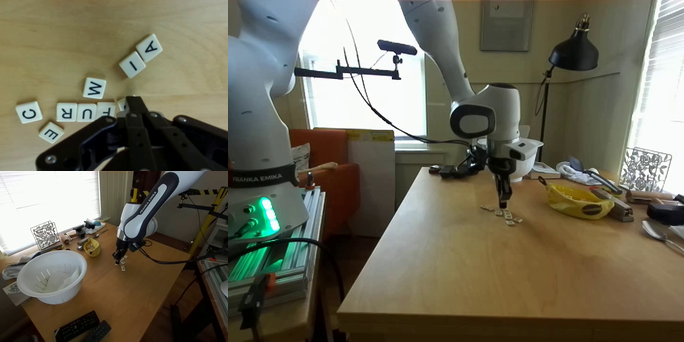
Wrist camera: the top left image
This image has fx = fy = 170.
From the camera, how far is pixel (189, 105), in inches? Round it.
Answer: 8 inches
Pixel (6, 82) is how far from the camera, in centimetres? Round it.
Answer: 14 centimetres
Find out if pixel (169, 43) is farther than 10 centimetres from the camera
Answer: yep
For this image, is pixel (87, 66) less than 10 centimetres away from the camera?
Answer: nope
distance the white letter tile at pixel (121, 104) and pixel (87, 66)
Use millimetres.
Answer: 51 millimetres
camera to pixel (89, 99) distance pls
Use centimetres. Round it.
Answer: 16 centimetres
